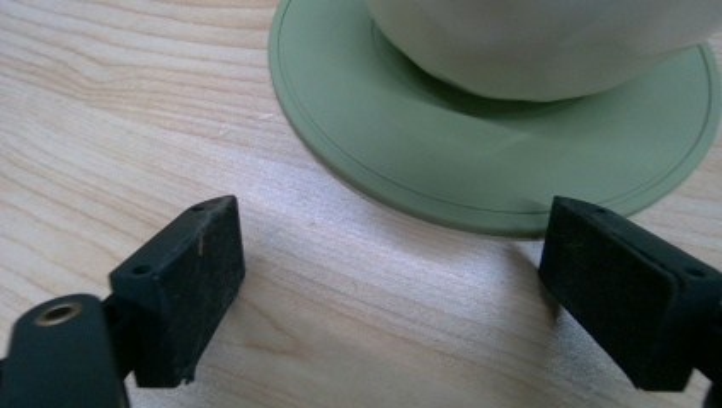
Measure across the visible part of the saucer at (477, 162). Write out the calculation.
Physical span ~ 13.6 cm
Opposite edges: (278, 99), (708, 152)
Span in the image = sqrt((708 - 278)**2 + (152 - 99)**2) = 433 px
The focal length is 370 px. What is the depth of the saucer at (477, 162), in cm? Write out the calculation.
Distance = focal length * physical span / span in the image = 370 * 13.6 / 433 = 11.6 cm
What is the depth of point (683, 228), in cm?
10.6
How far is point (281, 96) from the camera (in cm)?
12.5
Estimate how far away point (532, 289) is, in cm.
9.8
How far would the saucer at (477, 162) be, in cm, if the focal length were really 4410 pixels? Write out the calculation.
Distance = focal length * physical span / span in the image = 4410 * 13.6 / 433 = 138.5 cm
